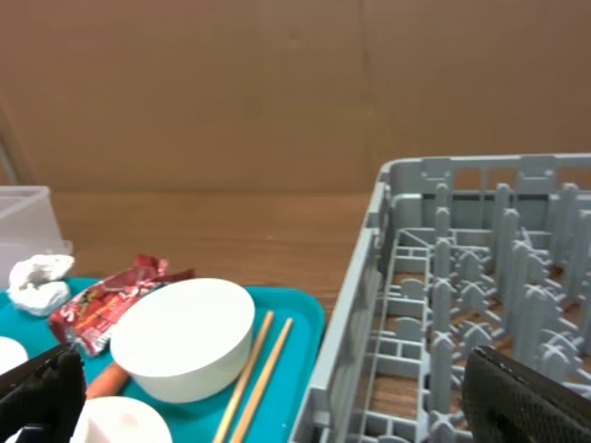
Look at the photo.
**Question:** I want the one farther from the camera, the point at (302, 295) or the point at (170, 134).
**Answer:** the point at (170, 134)

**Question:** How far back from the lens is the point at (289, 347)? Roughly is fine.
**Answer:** 35 cm

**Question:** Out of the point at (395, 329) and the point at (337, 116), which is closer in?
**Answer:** the point at (395, 329)

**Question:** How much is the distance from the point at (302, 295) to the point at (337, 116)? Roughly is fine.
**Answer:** 31 cm

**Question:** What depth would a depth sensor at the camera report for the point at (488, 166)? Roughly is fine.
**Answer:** 43 cm

